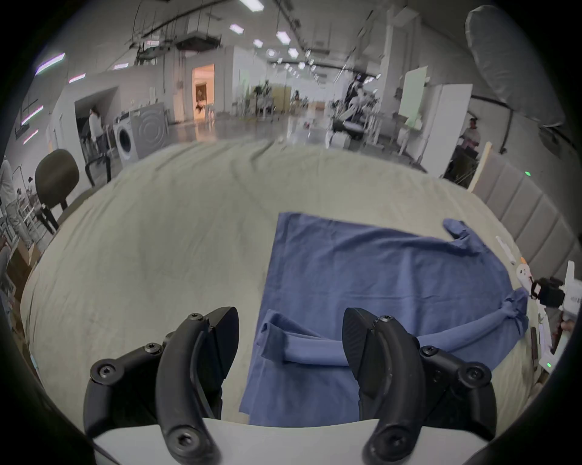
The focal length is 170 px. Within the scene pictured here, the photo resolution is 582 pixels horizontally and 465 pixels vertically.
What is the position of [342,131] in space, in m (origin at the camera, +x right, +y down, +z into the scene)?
(1.050, -2.118, 3.069)

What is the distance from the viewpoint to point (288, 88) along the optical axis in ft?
15.552

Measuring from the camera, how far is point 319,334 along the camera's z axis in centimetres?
17.4

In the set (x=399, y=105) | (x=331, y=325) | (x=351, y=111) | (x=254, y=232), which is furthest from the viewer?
(x=399, y=105)

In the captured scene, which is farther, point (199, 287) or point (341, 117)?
point (341, 117)

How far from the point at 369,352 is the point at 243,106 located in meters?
6.870

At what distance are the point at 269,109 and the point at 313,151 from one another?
593.8 cm

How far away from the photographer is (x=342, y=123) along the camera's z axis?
9.932 feet

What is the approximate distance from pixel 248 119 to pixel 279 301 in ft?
18.402

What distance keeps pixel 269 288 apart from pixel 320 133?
405.7 cm

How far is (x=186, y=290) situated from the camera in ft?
0.659

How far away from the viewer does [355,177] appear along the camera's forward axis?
0.529 meters

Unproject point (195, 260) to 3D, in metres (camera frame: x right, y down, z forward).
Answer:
(-0.148, 0.041, 0.240)

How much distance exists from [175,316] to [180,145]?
3.064ft

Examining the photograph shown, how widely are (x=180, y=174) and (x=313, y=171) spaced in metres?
0.425

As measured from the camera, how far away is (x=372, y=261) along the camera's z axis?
26.6 centimetres

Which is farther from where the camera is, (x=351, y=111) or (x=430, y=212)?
(x=351, y=111)

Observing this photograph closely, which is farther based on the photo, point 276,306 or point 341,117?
point 341,117

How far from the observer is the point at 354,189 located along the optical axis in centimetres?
45.8

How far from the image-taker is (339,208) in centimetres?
38.0

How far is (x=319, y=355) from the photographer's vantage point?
145 millimetres

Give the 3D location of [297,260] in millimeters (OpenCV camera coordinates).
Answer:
(9, 41, 255)

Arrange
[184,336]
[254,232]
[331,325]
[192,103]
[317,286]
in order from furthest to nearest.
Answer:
[192,103] → [254,232] → [317,286] → [331,325] → [184,336]
